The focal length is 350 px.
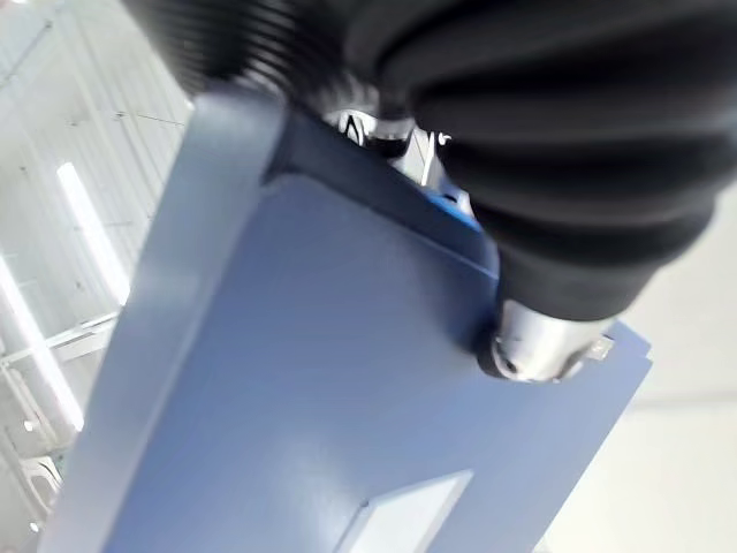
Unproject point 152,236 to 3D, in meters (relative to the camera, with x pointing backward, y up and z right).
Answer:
(-0.079, 0.011, -0.051)

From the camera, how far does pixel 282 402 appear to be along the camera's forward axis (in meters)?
0.082

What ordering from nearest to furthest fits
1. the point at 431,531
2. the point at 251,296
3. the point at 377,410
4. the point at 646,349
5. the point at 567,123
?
the point at 567,123
the point at 251,296
the point at 377,410
the point at 431,531
the point at 646,349

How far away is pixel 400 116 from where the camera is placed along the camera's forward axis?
0.327 ft

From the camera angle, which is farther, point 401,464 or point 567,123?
point 401,464

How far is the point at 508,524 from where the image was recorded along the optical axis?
0.173 meters

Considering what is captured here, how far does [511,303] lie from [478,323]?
1.00 inches

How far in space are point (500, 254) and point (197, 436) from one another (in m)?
0.077

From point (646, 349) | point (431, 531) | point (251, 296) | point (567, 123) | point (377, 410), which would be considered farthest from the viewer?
point (646, 349)

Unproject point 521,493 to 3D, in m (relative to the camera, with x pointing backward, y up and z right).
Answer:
(-0.167, -0.100, 0.069)

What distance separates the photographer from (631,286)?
66 millimetres

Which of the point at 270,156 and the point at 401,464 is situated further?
the point at 401,464

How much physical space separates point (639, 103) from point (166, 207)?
0.282ft

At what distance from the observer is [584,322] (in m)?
0.077

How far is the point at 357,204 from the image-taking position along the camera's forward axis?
0.073 metres

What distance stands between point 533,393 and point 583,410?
50 mm

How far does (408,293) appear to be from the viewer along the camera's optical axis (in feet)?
0.287

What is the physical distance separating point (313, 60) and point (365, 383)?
7.2 centimetres

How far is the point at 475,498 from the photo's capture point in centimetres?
14.4

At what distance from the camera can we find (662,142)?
4.6 cm

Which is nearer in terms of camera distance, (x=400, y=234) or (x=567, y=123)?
(x=567, y=123)

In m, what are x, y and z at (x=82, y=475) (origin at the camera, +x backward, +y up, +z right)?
(-0.082, -0.045, -0.070)
